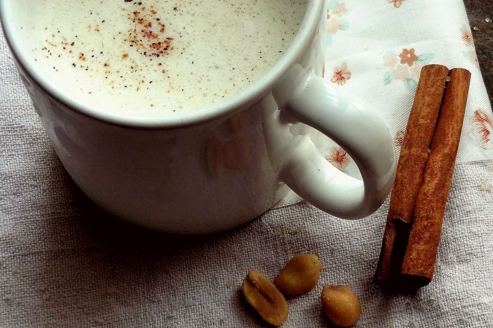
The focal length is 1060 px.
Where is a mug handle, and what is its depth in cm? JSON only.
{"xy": [348, 136], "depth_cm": 27.6}
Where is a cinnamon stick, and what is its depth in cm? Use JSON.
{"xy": [410, 169], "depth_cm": 35.2}
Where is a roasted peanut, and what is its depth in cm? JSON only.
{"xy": [264, 298], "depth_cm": 34.1}
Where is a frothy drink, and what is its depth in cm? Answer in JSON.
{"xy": [165, 2], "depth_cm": 29.9}
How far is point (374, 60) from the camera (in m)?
0.37
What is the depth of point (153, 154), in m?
0.28
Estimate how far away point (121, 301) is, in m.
0.34
